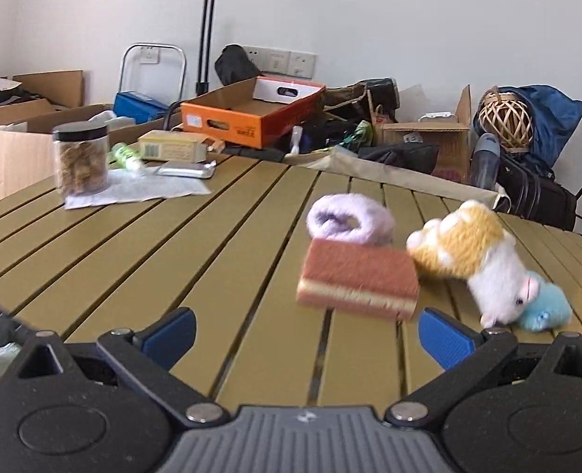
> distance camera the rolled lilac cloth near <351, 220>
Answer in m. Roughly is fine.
About 0.36 m.
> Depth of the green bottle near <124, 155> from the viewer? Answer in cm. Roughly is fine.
About 53 cm.
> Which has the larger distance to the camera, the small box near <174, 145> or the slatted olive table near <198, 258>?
The small box.
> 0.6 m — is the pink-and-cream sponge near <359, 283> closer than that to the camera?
Yep.
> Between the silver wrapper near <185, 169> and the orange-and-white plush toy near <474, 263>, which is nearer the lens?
The orange-and-white plush toy.
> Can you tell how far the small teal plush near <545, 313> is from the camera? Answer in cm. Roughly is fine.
About 27 cm.
